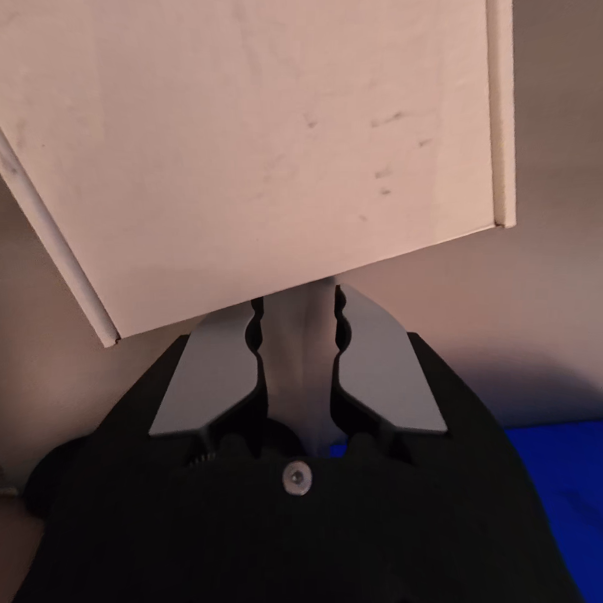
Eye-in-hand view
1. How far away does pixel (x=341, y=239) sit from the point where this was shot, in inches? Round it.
Pixel (x=341, y=239) lies at roughly 3 inches from the camera.
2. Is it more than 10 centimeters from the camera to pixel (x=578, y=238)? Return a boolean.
True
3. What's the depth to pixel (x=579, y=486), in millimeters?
Seen from the camera, pixel (x=579, y=486) lies at a depth of 152 millimeters.
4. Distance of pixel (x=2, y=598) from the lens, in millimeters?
Pixel (x=2, y=598) sits 161 millimeters from the camera.
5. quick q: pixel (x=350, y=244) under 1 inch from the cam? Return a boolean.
False
